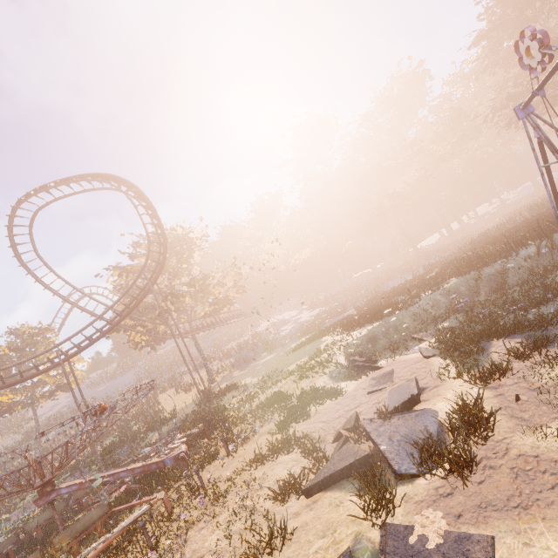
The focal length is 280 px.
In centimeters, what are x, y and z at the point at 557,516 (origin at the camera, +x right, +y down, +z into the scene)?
(356, 303, 356)

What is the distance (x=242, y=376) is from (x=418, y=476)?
25.5 metres

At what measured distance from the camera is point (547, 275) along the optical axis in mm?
12703

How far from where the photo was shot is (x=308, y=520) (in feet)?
19.1

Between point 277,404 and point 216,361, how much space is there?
3206 cm

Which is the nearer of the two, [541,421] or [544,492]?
[544,492]

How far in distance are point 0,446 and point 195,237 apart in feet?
148

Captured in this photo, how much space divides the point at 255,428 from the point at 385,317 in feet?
33.6

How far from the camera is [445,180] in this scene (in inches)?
2827

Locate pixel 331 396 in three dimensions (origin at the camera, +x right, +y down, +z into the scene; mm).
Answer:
(2185, 4857, 11555)

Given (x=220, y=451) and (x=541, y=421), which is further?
(x=220, y=451)

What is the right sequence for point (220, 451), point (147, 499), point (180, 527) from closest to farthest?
point (180, 527)
point (147, 499)
point (220, 451)

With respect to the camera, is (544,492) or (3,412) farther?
(3,412)

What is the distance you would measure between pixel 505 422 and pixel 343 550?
159 inches

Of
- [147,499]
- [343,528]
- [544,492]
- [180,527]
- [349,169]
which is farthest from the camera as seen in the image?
[349,169]

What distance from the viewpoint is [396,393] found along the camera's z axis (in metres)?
9.16

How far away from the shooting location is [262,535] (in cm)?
589

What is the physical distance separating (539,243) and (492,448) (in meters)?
13.4

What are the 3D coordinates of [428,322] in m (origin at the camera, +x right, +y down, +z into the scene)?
(8.06, 2.33, 15.04)

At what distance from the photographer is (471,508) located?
4.24m

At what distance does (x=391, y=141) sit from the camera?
58875mm

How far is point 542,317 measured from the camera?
838 cm

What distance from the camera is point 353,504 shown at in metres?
5.55
